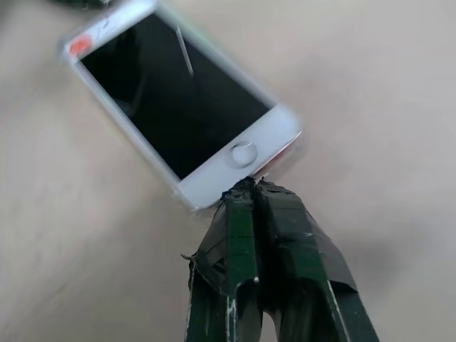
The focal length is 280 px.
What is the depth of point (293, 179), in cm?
11.7
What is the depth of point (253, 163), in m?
0.113
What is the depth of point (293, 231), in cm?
6.3
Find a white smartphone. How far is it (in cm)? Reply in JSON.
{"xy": [239, 135], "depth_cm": 11.8}
